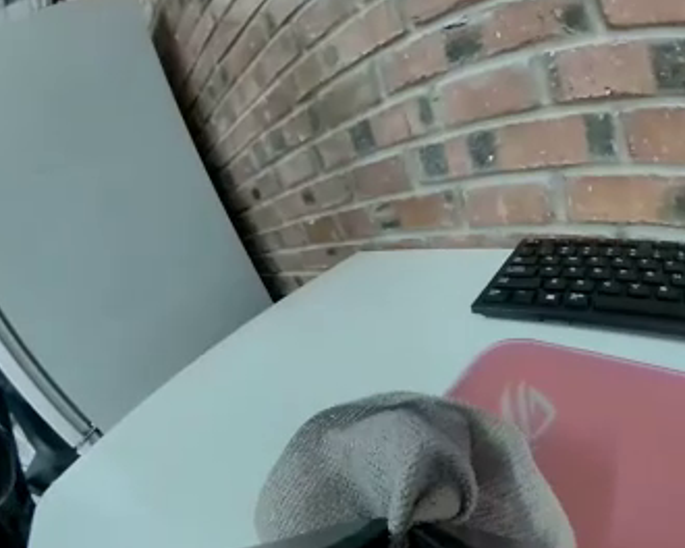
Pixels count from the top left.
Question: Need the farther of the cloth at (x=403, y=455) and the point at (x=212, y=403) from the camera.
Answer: the point at (x=212, y=403)

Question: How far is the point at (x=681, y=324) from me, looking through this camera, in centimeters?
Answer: 11.5 cm

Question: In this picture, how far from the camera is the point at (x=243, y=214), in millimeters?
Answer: 835 mm

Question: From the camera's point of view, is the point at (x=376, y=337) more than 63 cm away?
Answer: nope

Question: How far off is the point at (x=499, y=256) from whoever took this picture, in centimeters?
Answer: 32.2 cm

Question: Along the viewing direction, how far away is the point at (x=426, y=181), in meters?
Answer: 0.394 m

